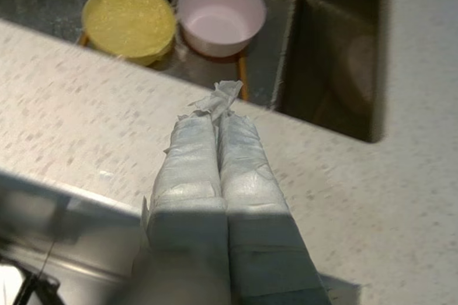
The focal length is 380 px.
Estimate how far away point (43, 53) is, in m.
0.255
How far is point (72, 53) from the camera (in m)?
0.258
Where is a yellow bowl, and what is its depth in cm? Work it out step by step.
Location: (129, 22)
Edges: (84, 6), (173, 36)
Size in pixels = √((173 − 84)² + (36 − 6)²) = 94 px
Actual size ≈ 12.4 cm
Distance = focal length × actual size ÷ size in pixels = 380 × 12.4 ÷ 94 = 50.1 cm
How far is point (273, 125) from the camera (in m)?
0.265
